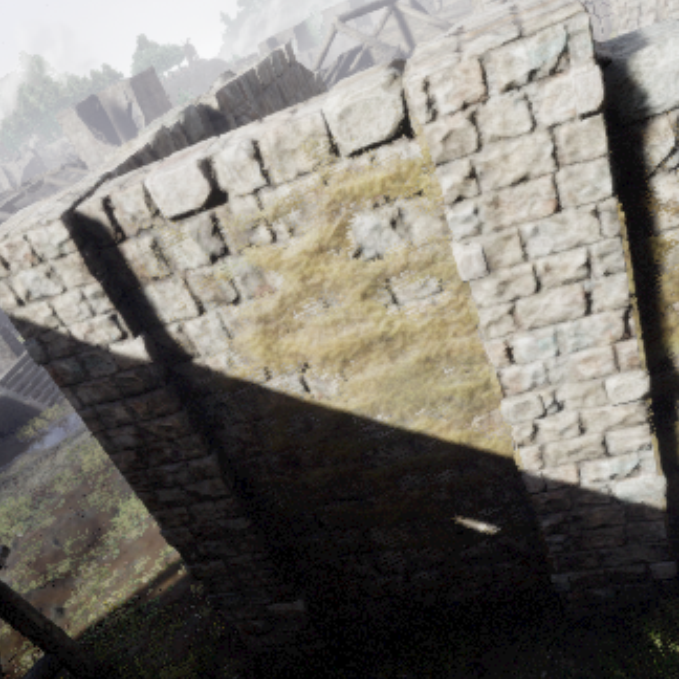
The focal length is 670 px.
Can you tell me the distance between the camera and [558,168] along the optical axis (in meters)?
5.55

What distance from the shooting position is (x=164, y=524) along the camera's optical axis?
848 centimetres

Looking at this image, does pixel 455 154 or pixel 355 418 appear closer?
pixel 455 154

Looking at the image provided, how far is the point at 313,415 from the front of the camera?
7490 mm

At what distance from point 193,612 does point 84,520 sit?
6.66m

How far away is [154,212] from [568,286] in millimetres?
3868

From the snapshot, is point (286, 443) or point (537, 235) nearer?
point (537, 235)

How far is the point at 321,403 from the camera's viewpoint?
7.39 metres

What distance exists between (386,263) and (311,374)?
1.51 meters

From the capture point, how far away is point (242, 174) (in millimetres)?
6308

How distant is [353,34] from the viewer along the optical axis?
37796 millimetres

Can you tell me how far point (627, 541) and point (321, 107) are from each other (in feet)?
18.2

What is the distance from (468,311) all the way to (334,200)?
1.63m

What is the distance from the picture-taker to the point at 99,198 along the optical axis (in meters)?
6.69

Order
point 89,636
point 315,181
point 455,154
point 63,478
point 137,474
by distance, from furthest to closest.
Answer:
point 63,478, point 89,636, point 137,474, point 315,181, point 455,154

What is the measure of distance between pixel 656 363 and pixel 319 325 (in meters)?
3.28

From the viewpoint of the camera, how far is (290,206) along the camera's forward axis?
634cm

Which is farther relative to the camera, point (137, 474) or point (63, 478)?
point (63, 478)

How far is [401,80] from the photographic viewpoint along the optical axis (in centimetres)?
572

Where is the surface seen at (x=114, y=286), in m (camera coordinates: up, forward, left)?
(0.51, 6.99, 2.32)

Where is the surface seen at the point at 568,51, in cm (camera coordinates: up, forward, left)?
(198, 516, -161)

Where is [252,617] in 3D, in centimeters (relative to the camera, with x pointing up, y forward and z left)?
(-404, 919, 127)

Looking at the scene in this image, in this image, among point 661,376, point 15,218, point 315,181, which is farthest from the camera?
point 15,218
